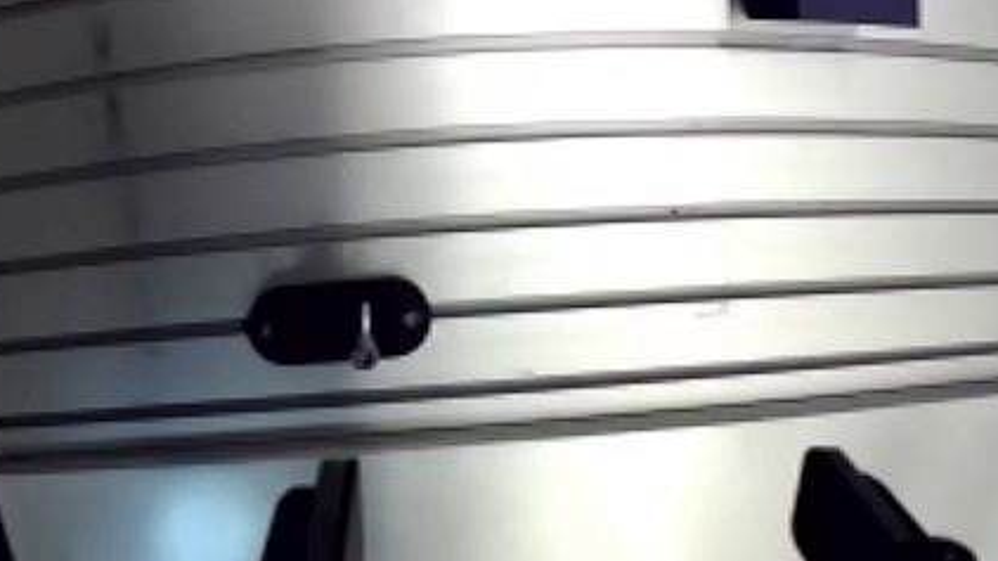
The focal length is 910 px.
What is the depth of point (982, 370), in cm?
54.9
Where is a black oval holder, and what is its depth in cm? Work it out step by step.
Pixel: (341, 320)
Edge pixels: (244, 331), (431, 317)
Apparent size = √((431 − 244)² + (331 − 317)²) = 188 px
Actual size ≈ 10.6 cm
Depth = focal length × actual size ÷ apparent size = 910 × 10.6 ÷ 188 = 51.3 cm
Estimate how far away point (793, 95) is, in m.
0.480
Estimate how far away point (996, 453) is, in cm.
56.1
